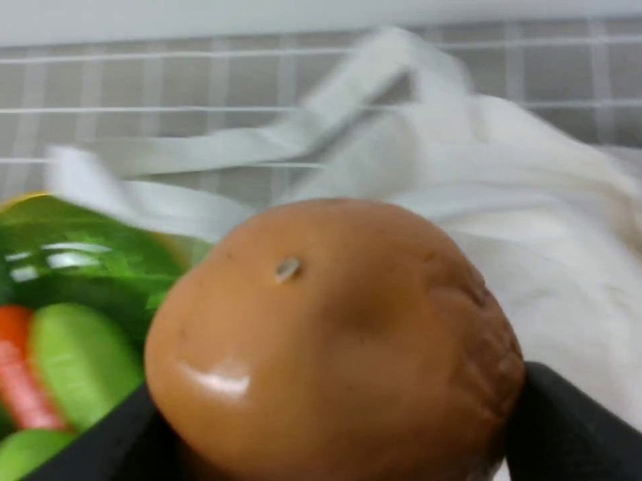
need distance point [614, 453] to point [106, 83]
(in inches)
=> 16.8
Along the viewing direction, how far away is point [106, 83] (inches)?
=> 17.9
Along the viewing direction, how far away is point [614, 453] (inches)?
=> 5.1
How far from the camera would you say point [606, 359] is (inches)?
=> 11.5
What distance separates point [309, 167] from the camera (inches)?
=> 14.6
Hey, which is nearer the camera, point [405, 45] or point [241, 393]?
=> point [241, 393]
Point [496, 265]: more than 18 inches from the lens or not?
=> No
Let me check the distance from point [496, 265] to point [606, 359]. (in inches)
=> 2.7
